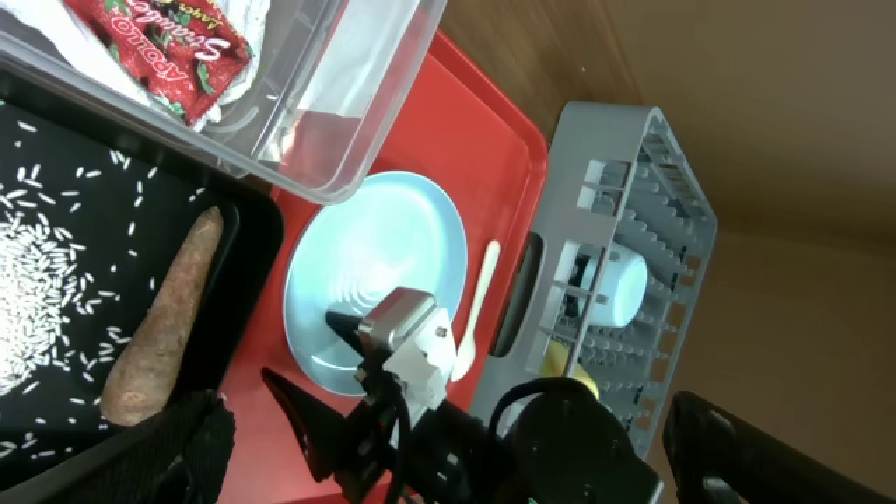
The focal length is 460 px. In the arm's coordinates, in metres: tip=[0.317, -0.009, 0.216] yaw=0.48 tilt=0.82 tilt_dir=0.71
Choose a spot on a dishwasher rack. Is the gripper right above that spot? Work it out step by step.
Dishwasher rack: at (623, 196)
Where the gripper would land: (145, 229)
Gap right in the picture ≈ 0.411 m
Gap up in the picture ≈ -0.019 m (measured in the arm's xy plane; from this camera angle, the point appears above the landing spot)
Picture right, in the arm's axes = (cos(yaw), sin(yaw)) = (cos(0.48), sin(0.48)) = (0.887, 0.462)
Picture up, in the arm's axes = (-sin(yaw), cos(yaw)) = (-0.462, 0.887)
Move = gap right * picture right + gap up * picture up = 0.411 * (0.887, 0.462) + (-0.019) * (-0.462, 0.887) = (0.373, 0.173) m
New position = tip + move = (0.317, -0.009) + (0.373, 0.173) = (0.690, 0.164) m
Distance to move = sqrt(0.373^2 + 0.173^2) = 0.411 m
Lined up (within 0.02 m)? 0.411 >= 0.02, so no
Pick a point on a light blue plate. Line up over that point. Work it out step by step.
Light blue plate: at (384, 240)
Where the gripper would land: (145, 229)
Gap right in the picture ≈ 0.166 m
Gap up in the picture ≈ -0.038 m
Picture right, in the arm's axes = (cos(yaw), sin(yaw)) = (cos(0.48), sin(0.48)) = (0.887, 0.462)
Picture up, in the arm's axes = (-sin(yaw), cos(yaw)) = (-0.462, 0.887)
Move = gap right * picture right + gap up * picture up = 0.166 * (0.887, 0.462) + (-0.038) * (-0.462, 0.887) = (0.165, 0.043) m
New position = tip + move = (0.317, -0.009) + (0.165, 0.043) = (0.482, 0.034) m
Distance to move = sqrt(0.165^2 + 0.043^2) = 0.171 m
Lined up before the move (within 0.02 m)? 0.171 >= 0.02, so no
